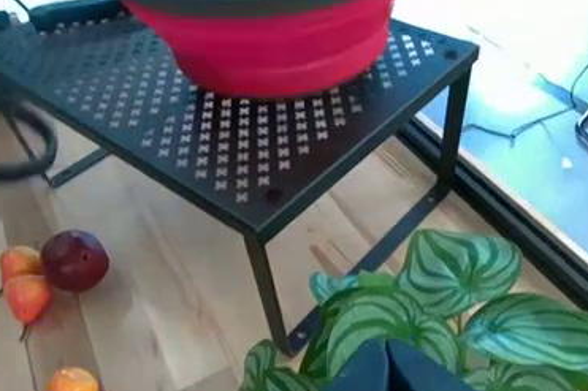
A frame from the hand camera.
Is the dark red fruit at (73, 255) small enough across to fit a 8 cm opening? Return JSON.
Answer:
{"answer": true}
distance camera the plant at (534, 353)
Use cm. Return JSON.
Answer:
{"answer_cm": 19.7}
